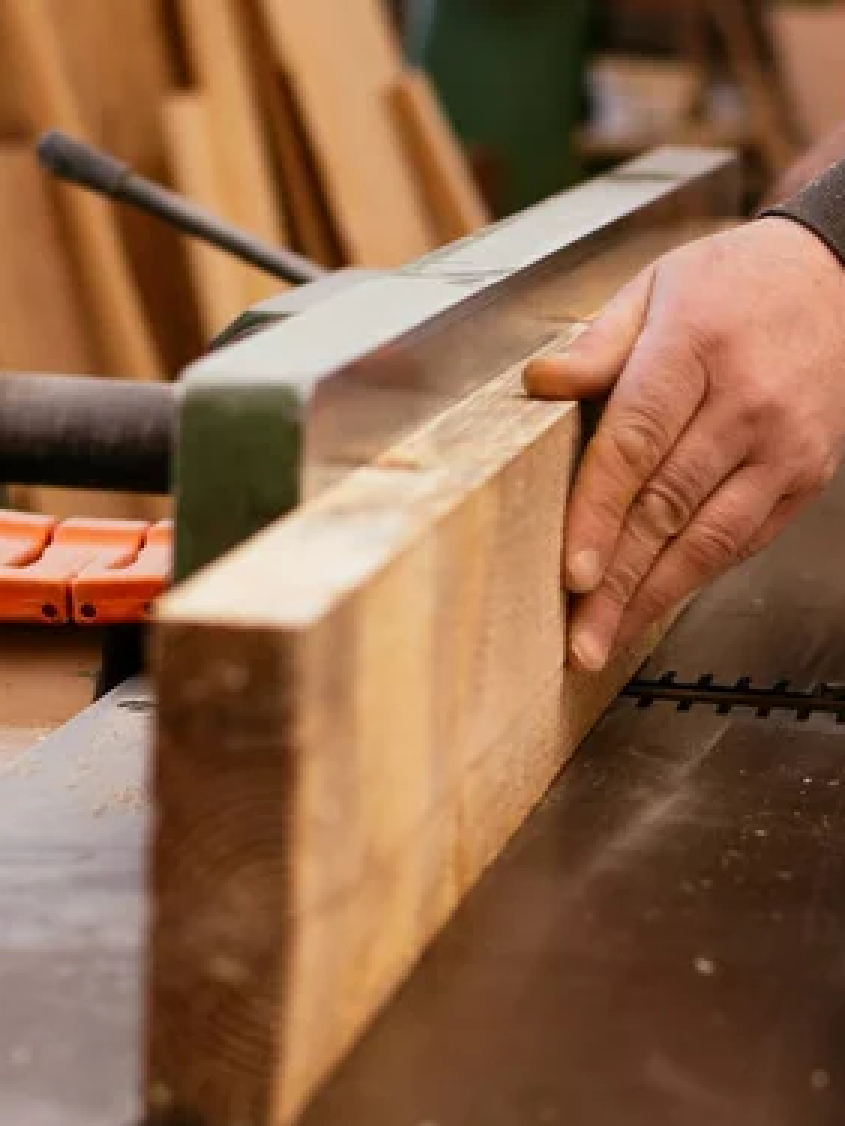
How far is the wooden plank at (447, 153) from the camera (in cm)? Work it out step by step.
Edges: (404, 68), (471, 232)
Physical span ≈ 29.7 cm
Span in the image = √((471 − 404)² + (232 − 68)²) = 177 px
Focal length ≈ 1950 px
Distance from the camera = focal length × physical span / span in the image = 1950 × 29.7 / 177 = 327.2 cm
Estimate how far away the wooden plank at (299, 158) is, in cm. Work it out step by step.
Edges: (255, 48), (323, 266)
Physical span ≈ 37.8 cm
Span in the image = √((323 − 255)² + (266 − 48)²) = 228 px
Distance from the camera = focal length × physical span / span in the image = 1950 × 37.8 / 228 = 323.3 cm
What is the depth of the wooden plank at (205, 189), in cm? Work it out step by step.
Edges: (178, 92), (228, 325)
Physical span ≈ 36.3 cm
Span in the image = √((228 − 178)² + (325 − 92)²) = 238 px
Distance from the camera = focal length × physical span / span in the image = 1950 × 36.3 / 238 = 297.4 cm
